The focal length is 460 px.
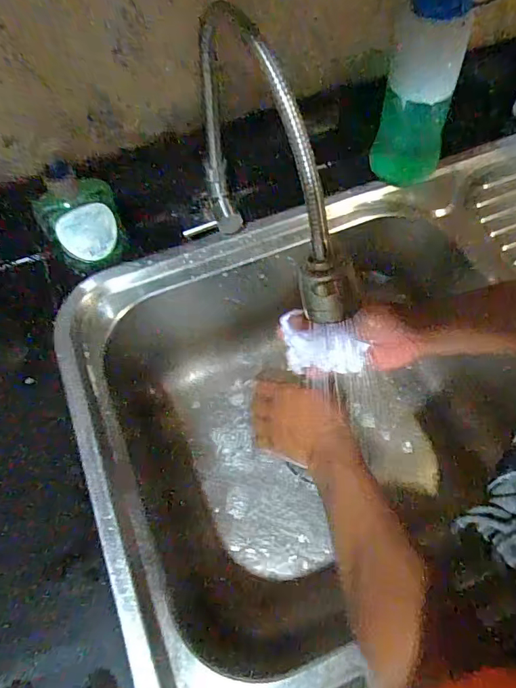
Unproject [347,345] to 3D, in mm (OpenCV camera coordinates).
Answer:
(91, 1, 470)

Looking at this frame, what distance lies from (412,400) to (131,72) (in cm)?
54.1

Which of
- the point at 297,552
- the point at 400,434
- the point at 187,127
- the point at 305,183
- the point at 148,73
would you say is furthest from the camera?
the point at 400,434

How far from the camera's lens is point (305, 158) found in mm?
342

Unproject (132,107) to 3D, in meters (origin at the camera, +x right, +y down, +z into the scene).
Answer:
(-0.131, -0.247, 0.483)

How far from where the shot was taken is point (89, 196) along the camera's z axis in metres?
0.49

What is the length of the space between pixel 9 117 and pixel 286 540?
22.06 inches

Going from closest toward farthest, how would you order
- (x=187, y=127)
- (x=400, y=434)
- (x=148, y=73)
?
(x=148, y=73), (x=187, y=127), (x=400, y=434)

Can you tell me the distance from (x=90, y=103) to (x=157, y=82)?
71 mm

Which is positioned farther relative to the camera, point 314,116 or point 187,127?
point 314,116

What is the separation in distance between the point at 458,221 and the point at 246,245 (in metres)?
0.27

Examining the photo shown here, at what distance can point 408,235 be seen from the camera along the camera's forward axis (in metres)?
0.59

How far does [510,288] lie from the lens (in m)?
0.40

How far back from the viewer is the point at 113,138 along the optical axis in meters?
0.50

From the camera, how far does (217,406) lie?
0.68m

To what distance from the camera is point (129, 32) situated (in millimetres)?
424

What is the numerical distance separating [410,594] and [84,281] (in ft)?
1.48

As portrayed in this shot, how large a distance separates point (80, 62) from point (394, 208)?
1.289 ft

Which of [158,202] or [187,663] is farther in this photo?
[158,202]

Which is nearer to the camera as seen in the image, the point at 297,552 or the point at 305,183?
the point at 305,183

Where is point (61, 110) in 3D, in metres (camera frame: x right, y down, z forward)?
(-0.193, -0.230, 0.455)

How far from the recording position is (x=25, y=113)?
441 mm

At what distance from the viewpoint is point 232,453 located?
641 mm
